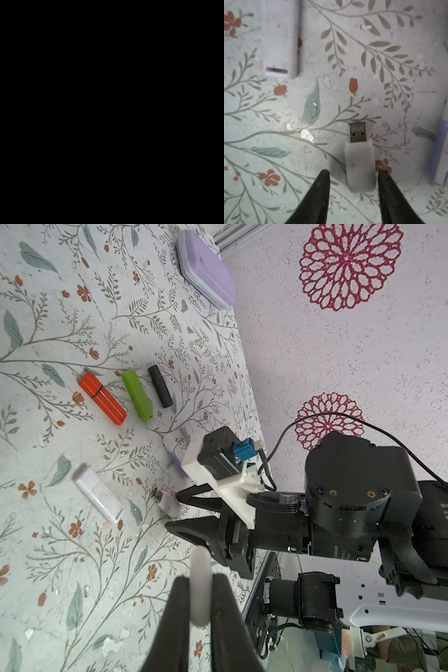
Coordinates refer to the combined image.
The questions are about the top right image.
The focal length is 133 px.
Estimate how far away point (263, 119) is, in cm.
9.5
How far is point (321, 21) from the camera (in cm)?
8.2
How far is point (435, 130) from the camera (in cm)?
9.8
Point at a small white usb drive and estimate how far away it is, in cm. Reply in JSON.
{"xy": [359, 163], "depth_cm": 9.4}
